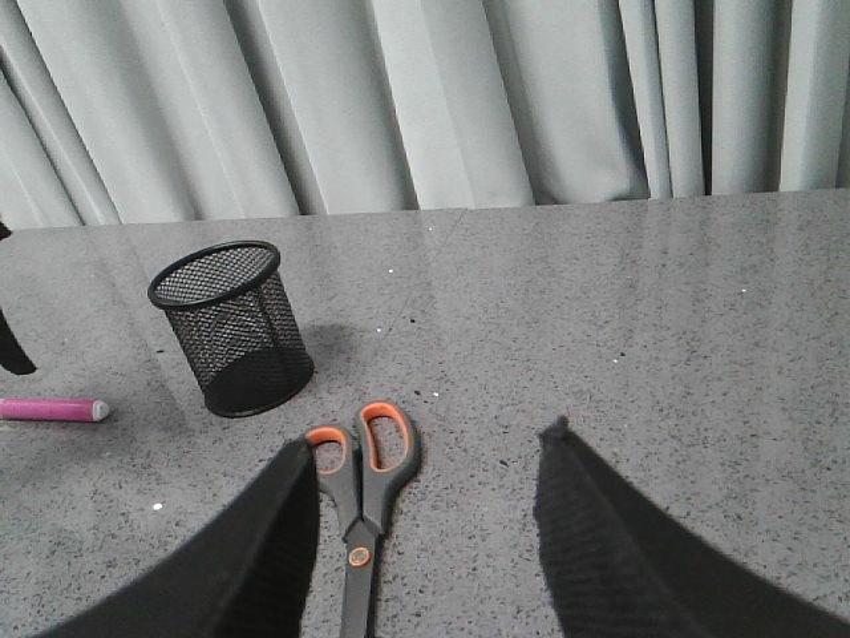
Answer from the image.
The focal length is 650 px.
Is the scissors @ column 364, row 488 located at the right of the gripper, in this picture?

no

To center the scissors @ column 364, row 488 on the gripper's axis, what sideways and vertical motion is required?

3.4cm to the left, 15.4cm down

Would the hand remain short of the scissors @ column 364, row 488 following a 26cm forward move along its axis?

no

